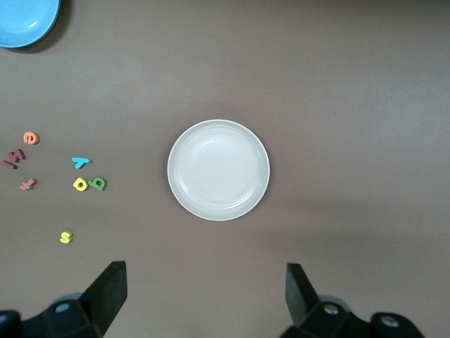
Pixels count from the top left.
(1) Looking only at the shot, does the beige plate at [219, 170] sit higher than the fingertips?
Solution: Yes.
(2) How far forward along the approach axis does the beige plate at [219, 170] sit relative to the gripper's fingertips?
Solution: It's 15.2in.
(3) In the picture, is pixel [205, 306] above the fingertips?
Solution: No.
